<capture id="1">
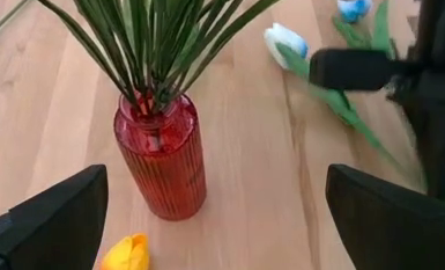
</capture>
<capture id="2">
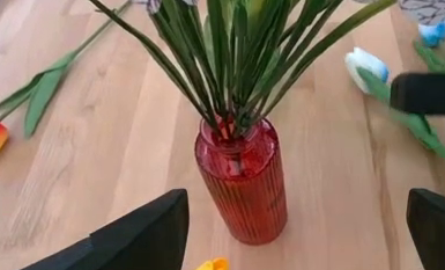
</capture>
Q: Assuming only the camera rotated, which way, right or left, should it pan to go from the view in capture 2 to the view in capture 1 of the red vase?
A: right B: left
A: A
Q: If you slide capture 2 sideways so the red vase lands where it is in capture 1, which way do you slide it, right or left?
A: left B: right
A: A
